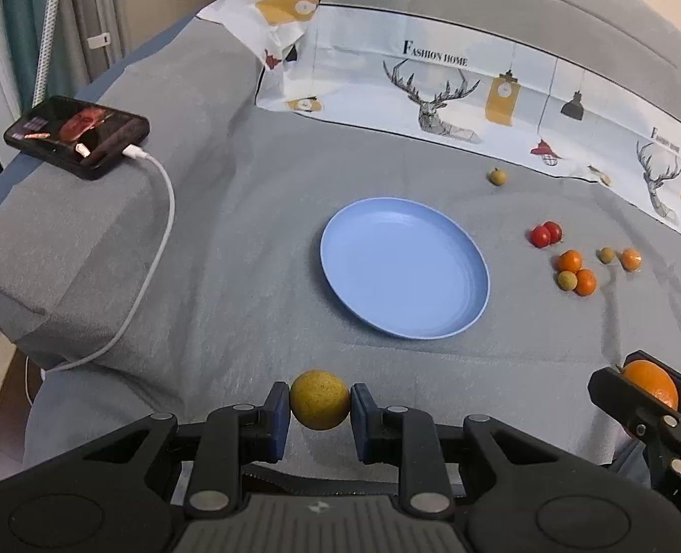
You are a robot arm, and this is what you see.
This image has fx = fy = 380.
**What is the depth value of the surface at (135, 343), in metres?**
0.245 m

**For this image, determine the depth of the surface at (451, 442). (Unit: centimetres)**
9.0 cm

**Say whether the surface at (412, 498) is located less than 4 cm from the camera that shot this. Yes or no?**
no

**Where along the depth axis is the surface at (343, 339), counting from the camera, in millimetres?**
361 mm

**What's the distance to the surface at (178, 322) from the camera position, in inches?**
12.0 in

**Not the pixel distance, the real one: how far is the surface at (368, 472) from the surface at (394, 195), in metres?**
0.357 m

